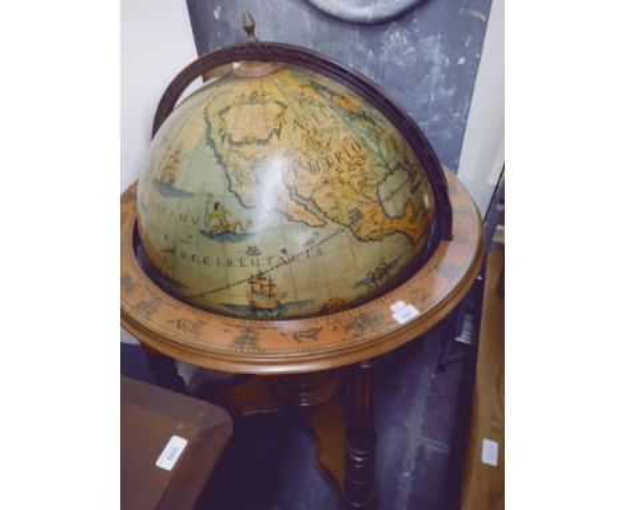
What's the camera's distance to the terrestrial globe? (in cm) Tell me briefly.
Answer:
The depth of the terrestrial globe is 104.1 cm.
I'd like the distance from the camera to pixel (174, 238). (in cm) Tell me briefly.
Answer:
Pixel (174, 238) lies at roughly 110.7 cm from the camera.
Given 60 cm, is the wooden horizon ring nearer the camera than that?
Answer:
Nope
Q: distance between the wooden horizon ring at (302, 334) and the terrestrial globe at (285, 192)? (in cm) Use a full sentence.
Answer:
The direct distance between the wooden horizon ring at (302, 334) and the terrestrial globe at (285, 192) works out to 24.3 cm.
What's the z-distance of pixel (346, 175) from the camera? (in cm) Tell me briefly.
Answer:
The photo places pixel (346, 175) at a depth of 106.8 cm.
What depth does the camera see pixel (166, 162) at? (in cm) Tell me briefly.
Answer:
Pixel (166, 162) sits 113.0 cm from the camera.
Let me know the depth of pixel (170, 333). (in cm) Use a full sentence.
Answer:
From the look of it, pixel (170, 333) is 105.4 cm from the camera.
